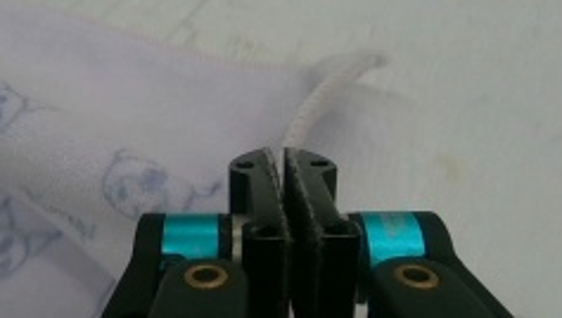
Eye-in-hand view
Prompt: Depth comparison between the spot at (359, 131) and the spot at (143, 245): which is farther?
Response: the spot at (359, 131)

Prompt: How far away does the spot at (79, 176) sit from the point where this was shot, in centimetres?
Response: 14.4 cm

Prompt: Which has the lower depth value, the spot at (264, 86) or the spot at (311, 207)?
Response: the spot at (311, 207)

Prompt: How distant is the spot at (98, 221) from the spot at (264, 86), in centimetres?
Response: 8.0 cm

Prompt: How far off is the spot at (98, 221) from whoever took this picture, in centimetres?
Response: 14.6 cm

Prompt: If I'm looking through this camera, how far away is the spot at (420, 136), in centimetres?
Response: 18.0 cm

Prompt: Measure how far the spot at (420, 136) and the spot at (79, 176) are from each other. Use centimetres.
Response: 11.2 cm

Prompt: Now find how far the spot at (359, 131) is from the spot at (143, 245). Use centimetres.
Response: 11.6 cm

